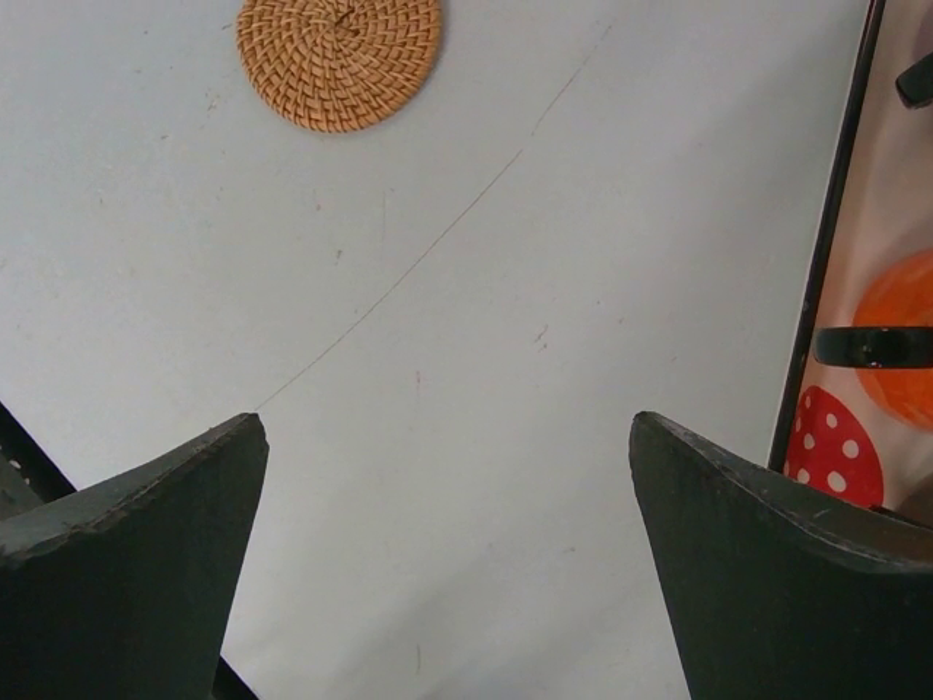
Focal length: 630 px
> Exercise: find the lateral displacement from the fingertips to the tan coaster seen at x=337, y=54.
5.3 centimetres left.
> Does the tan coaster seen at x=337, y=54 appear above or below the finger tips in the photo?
Above.
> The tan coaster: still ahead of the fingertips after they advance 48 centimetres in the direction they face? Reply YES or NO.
NO.
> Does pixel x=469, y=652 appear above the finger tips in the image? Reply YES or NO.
NO.
